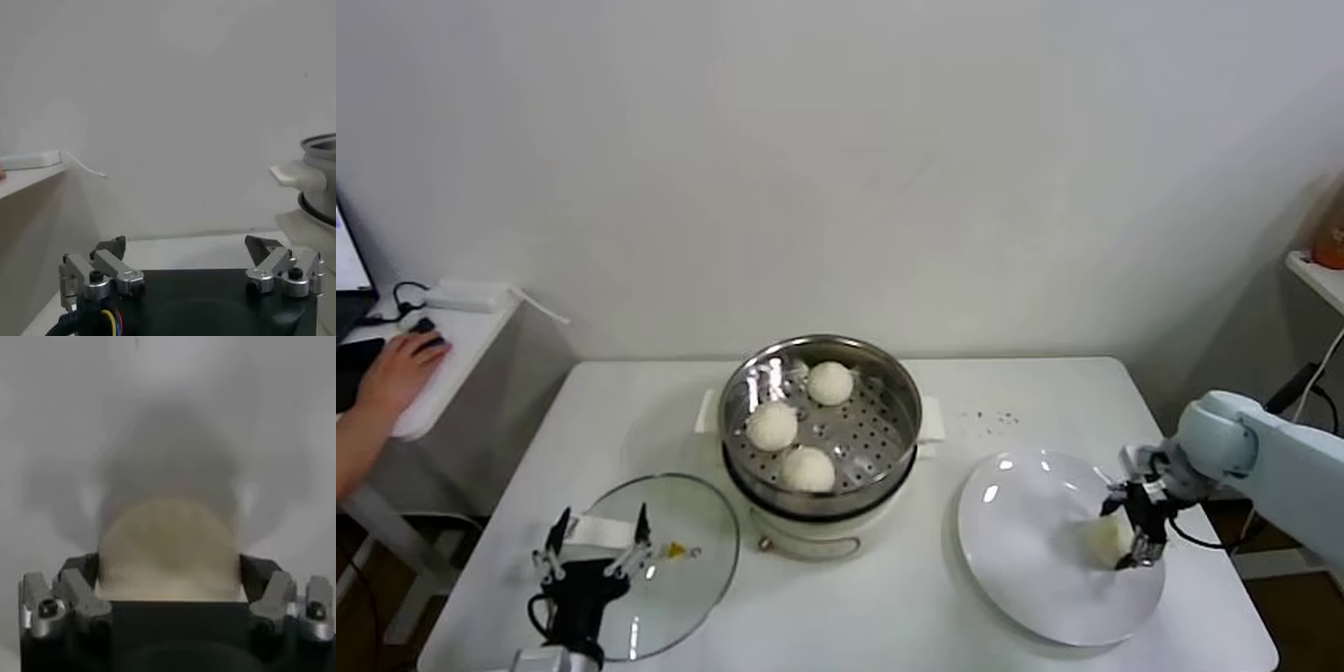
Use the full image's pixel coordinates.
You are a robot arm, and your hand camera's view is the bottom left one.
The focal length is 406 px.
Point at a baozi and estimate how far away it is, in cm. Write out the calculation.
Position in the image: (166, 545)
Opposite edges: (99, 550), (237, 550)
Span in pixels = 237 − 99 = 138 px
Actual span ≈ 8.0 cm
Distance from the camera = focal length × actual span ÷ span in pixels = 406 × 8.0 ÷ 138 = 23.5 cm
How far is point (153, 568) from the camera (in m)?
0.23
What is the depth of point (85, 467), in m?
0.24
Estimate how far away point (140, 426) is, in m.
0.24
